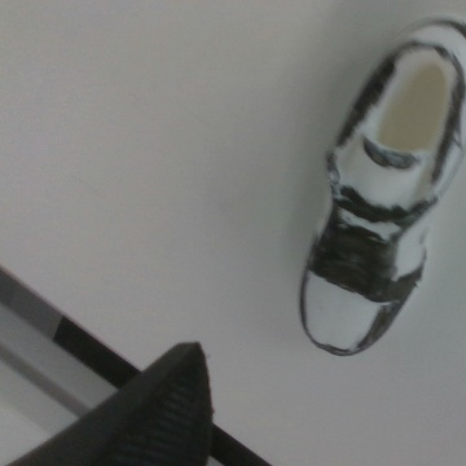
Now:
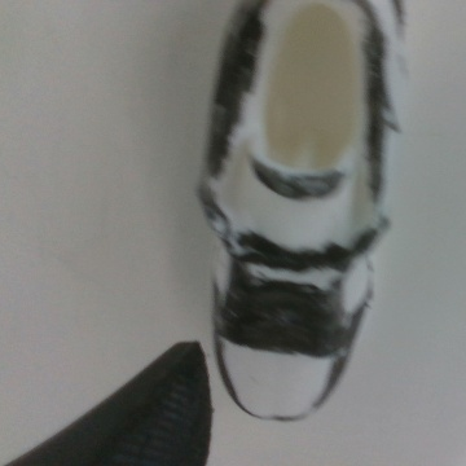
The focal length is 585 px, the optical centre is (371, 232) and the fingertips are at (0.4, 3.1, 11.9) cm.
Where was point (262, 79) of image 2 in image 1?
[385, 100]
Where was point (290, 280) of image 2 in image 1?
[365, 227]
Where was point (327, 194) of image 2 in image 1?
[402, 168]
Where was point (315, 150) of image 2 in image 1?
[403, 147]
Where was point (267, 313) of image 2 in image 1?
[344, 254]
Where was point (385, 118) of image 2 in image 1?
[454, 137]
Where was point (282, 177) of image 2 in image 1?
[378, 150]
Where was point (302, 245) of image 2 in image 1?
[378, 202]
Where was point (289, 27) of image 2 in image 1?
[410, 76]
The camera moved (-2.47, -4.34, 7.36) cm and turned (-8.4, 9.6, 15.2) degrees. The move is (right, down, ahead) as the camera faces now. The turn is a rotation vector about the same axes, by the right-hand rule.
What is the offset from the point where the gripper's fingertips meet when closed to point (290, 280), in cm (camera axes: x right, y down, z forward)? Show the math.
Match in image 1: (365, 227)
Lens distortion: small
With the camera's turn undone = (365, 227) rotated by (8.4, -9.6, -15.2) degrees = (253, 156)
Disparity in y = 156 - 280 = -124 px
Pixels from centre = 156 - 232 = -76 px
Depth = (focal length × move down - pixels from centre × move ahead) / disparity = (585 × (-4.34) - (-76) × 7.36) / (-124) = (-2538.9 - (-559.36)) / (-124) = -1979.54 / (-124) = 16.0 cm
Right of the camera = (x - centre x) × depth / focal length = (290 - 371) × 16.0 / 585 = -2.2 cm
Down from the camera = (y - centre y) × depth / focal length = (280 - 232) × 16.0 / 585 = 1.3 cm
Offset = (right, down, depth) - fingertips = (-2.2, 1.3, 16.0) - (0.4, 3.1, 11.9) = (-2.6, -1.8, 4.1) cm
Would closing now pinch that exact spot? no
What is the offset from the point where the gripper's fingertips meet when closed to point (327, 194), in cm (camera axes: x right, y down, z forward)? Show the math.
Match in image 1: (402, 168)
Lens distortion: small
With the camera's turn undone = (402, 168) rotated by (8.4, -9.6, -15.2) degrees = (274, 86)
Disparity in y = 86 - 194 = -108 px
Pixels from centre = 86 - 232 = -146 px
Depth = (focal length × move down - pixels from centre × move ahead) / disparity = (585 × (-4.34) - (-146) × 7.36) / (-108) = (-2538.9 - (-1074.56)) / (-108) = -1464.34 / (-108) = 13.6 cm
Right of the camera = (x - centre x) × depth / focal length = (327 - 371) × 13.6 / 585 = -1.0 cm
Down from the camera = (y - centre y) × depth / focal length = (194 - 232) × 13.6 / 585 = -0.9 cm
Offset = (right, down, depth) - fingertips = (-1.0, -0.9, 13.6) - (0.4, 3.1, 11.9) = (-1.4, -4.0, 1.7) cm
Would closing now pinch that exact spot? no
